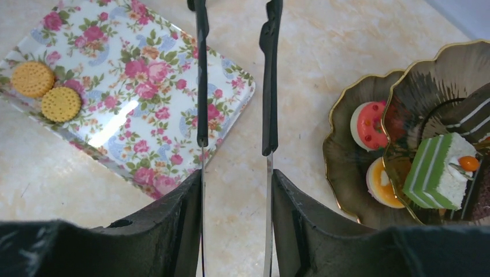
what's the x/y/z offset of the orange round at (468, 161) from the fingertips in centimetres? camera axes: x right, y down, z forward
[19.3, -0.2, 6.0]
